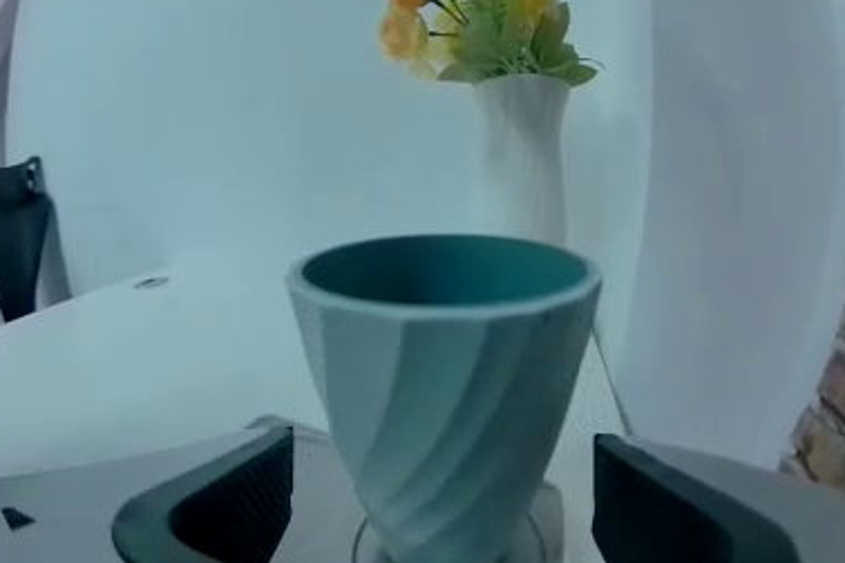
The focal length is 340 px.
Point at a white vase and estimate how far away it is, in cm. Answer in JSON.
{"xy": [517, 199], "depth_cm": 25.5}
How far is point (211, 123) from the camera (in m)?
0.488
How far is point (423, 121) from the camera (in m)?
0.399
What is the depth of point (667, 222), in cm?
22.6
